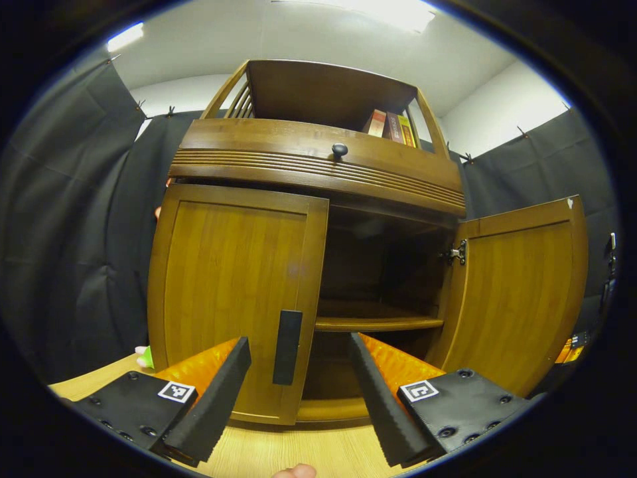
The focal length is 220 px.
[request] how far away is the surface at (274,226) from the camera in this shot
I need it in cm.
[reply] 31.6 cm.
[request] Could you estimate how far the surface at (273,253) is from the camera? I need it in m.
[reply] 0.311 m.
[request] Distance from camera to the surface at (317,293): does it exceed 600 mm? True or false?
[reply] False.
